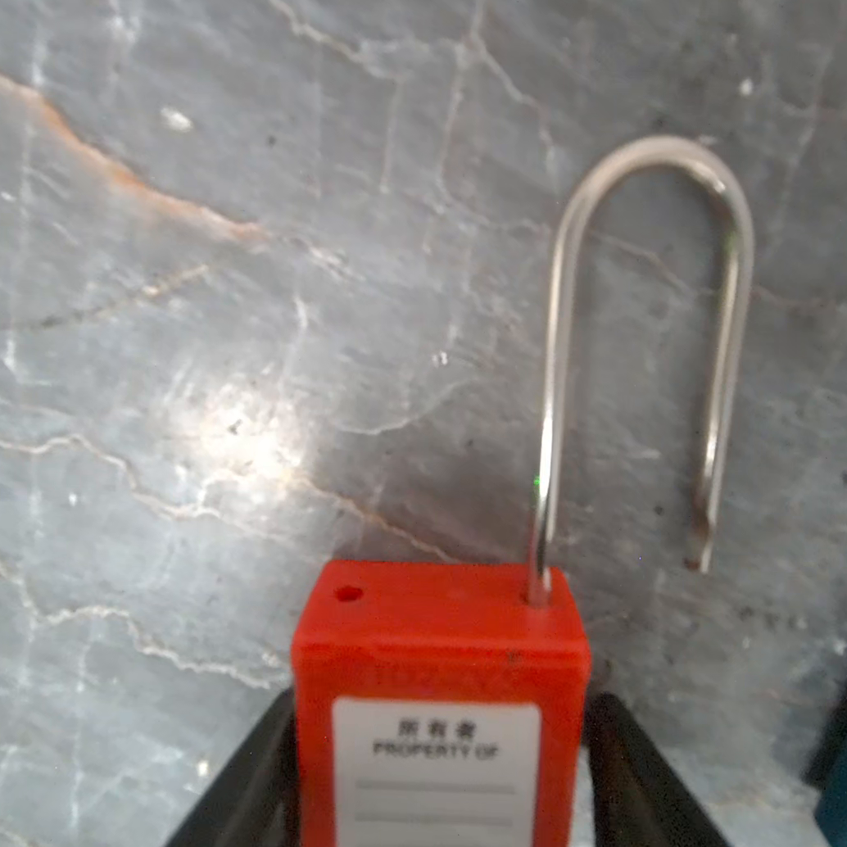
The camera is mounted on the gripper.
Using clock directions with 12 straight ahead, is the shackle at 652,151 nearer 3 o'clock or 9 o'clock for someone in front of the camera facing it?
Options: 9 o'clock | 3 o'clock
9 o'clock
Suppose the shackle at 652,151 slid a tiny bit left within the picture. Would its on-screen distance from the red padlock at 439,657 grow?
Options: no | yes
no
